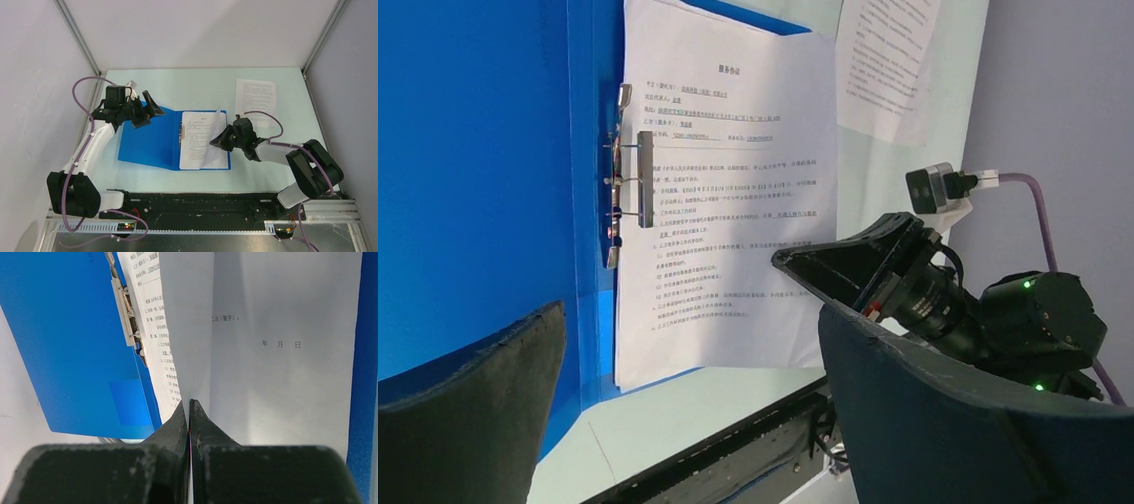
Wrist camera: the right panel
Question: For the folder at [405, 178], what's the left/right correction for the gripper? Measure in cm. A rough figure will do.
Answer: 16 left

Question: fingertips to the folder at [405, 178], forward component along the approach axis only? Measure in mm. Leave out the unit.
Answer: 106

